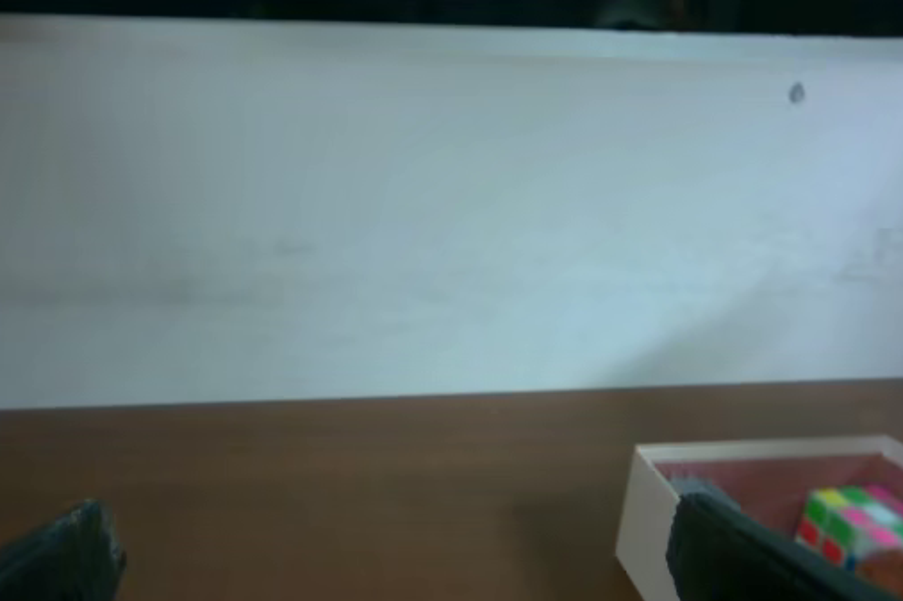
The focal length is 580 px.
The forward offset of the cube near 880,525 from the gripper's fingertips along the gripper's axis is 0.207 meters.
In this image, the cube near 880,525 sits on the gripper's right.
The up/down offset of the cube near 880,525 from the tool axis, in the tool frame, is 0.210 meters down.
